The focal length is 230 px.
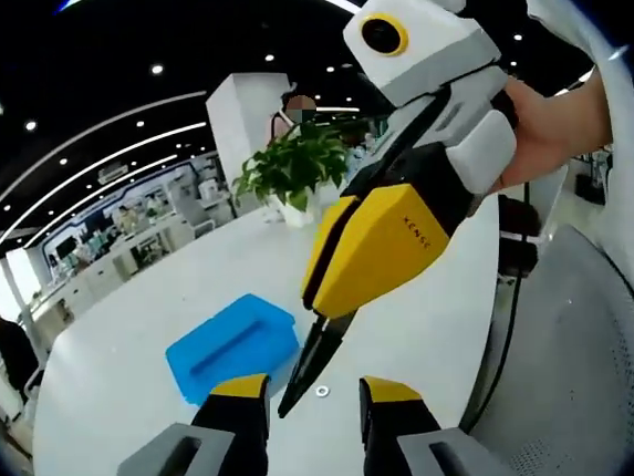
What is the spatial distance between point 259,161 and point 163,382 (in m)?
0.648

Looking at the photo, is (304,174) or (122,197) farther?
(122,197)

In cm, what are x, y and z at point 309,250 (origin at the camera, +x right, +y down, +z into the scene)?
(-1.9, 3.2, 58.1)

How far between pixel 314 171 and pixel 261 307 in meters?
0.461

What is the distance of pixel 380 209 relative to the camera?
66 millimetres

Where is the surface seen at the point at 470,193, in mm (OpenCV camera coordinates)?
(52, -17, 66)

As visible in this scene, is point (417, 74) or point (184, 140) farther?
point (184, 140)

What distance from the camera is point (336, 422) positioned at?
0.178 metres

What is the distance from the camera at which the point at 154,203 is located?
165.30 inches

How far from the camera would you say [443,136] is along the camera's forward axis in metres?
0.065

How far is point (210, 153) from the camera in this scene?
4.891m

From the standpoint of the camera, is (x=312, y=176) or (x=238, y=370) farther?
(x=312, y=176)

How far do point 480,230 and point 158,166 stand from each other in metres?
5.593

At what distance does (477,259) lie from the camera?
1.197ft

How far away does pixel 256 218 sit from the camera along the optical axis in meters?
1.061

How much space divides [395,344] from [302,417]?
0.142 metres

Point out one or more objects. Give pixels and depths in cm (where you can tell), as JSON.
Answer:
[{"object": "container", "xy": [232, 345], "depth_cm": 31.5}, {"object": "tweezers", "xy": [307, 360]}, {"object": "green potted plant", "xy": [292, 164], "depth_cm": 62.8}]

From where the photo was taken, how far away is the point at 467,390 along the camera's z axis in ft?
0.538
